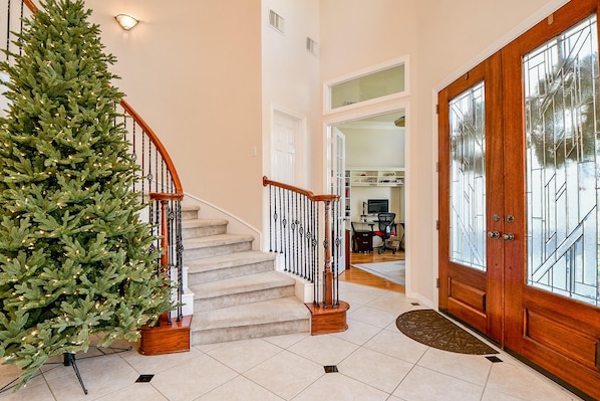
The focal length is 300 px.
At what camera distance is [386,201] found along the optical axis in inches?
318

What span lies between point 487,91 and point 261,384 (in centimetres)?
287

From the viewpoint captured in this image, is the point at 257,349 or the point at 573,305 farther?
the point at 257,349

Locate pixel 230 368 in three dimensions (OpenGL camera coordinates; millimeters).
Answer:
(-501, -1209, -2179)

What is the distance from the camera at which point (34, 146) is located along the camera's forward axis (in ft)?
6.25

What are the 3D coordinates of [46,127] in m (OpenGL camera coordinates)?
(-1.54, 0.45, -1.87)

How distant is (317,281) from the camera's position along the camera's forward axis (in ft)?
9.54

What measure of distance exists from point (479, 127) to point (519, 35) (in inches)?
29.0

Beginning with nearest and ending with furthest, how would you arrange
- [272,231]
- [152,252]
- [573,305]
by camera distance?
1. [573,305]
2. [152,252]
3. [272,231]

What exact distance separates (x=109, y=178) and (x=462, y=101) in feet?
10.3

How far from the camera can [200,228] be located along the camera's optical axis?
367 centimetres

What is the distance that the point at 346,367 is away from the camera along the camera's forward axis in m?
2.18

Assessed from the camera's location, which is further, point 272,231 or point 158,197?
point 272,231

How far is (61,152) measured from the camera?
1960 millimetres

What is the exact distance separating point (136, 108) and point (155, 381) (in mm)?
3830

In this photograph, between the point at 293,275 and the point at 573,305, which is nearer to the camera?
the point at 573,305

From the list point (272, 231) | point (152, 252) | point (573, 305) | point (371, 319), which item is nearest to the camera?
point (573, 305)

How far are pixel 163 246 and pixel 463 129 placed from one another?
294cm

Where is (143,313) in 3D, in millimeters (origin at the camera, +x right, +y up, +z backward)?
(-1108, -799, -2161)

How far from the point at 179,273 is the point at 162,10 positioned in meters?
3.93

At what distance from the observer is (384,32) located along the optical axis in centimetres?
396

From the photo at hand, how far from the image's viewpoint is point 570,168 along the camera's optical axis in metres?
1.87

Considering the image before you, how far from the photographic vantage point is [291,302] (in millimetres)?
2991
